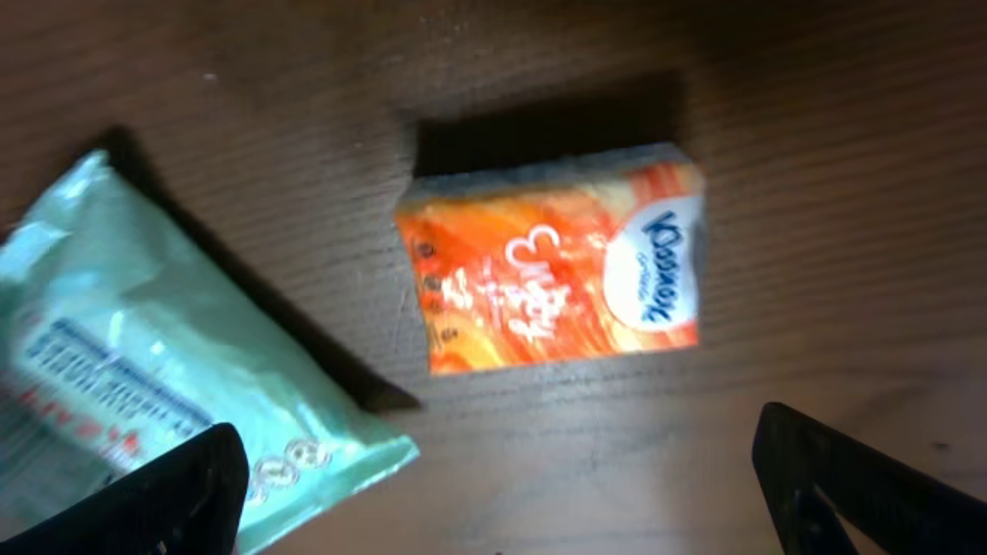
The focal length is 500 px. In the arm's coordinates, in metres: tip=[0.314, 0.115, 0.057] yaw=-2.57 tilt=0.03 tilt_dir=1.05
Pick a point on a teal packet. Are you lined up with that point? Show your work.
Teal packet: pixel (148, 356)
Where the gripper would land: (493, 348)
Offset right in the picture ≈ -0.096 m
Offset up in the picture ≈ -0.007 m
Picture right, in the arm's axes = (cos(yaw), sin(yaw)) = (cos(-2.57), sin(-2.57)) = (-0.841, -0.541)
Picture up, in the arm's axes = (-sin(yaw), cos(yaw)) = (0.541, -0.841)
Move = offset right × picture right + offset up × picture up = -0.096 × (-0.841, -0.541) + (-0.007) × (0.541, -0.841) = (0.077, 0.058) m
Goal = tip + move = (0.314, 0.115) + (0.077, 0.058) = (0.391, 0.173) m
Length of the move = √(0.077² + 0.058²) = 0.096 m
Lined up (within 0.02 m)? 0.096 ≥ 0.02, so no
